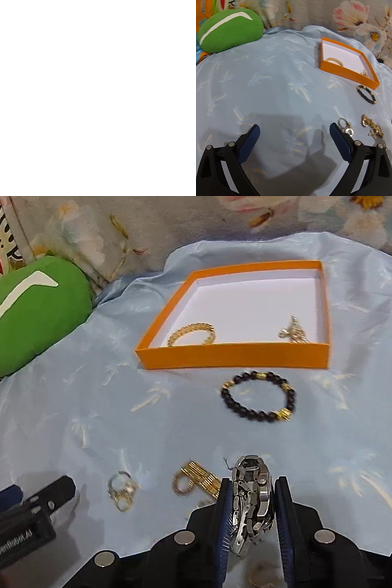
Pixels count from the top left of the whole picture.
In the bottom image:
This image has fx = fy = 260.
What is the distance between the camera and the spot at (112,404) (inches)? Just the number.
11.0
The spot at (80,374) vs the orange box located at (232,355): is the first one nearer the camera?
Nope.
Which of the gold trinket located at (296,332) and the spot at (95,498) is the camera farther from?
gold trinket located at (296,332)
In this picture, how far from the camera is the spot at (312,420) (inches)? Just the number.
7.4
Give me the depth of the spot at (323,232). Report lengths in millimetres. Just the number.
364
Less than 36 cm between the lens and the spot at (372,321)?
Yep.
